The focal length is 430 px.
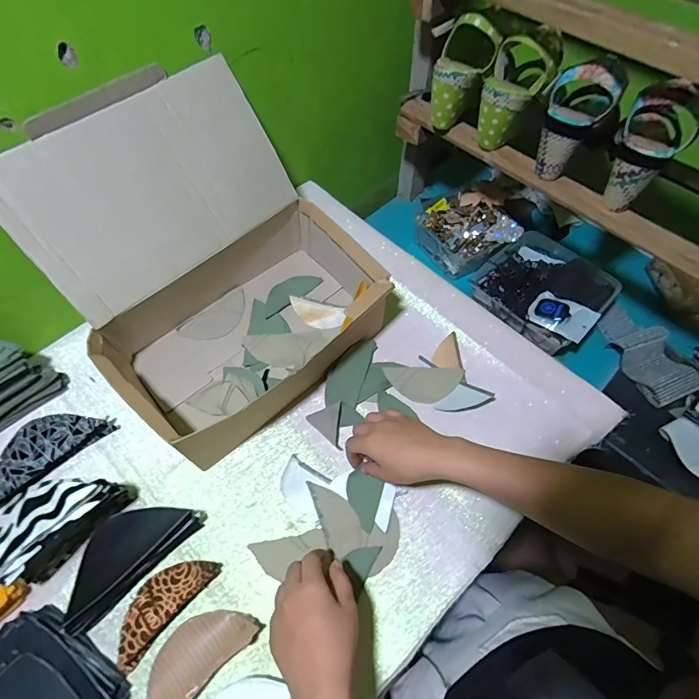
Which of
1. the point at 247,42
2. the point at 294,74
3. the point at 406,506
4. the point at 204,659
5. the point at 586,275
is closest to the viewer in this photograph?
the point at 204,659

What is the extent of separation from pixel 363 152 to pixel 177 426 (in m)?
0.597

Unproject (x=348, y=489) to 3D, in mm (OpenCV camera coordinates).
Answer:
(-2, 167, 509)

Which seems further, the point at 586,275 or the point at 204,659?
the point at 586,275

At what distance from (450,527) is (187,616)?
0.982 ft

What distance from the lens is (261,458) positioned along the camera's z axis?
534mm

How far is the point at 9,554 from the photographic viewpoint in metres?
0.411

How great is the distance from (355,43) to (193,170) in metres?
0.348

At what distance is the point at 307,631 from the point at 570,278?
2.229 feet

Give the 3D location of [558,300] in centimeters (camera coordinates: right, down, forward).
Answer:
(34.8, -8.1, 71.1)

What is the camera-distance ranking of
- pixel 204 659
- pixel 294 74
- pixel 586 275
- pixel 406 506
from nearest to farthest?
1. pixel 204 659
2. pixel 406 506
3. pixel 294 74
4. pixel 586 275

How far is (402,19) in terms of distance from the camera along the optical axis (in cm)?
66.3

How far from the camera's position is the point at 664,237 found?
545 mm

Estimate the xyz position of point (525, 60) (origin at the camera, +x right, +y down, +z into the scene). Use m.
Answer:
(0.276, -0.454, 0.669)

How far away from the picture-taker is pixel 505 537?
484mm

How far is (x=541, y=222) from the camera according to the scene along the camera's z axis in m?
0.918

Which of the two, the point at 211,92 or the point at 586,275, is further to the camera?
the point at 586,275

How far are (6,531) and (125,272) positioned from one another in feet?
0.965

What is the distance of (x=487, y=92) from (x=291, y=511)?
1.971 ft

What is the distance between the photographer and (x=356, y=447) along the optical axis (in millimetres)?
477

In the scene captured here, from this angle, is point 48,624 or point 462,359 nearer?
point 48,624

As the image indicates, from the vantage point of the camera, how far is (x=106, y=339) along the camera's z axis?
0.521 meters

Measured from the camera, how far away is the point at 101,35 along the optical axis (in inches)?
18.61
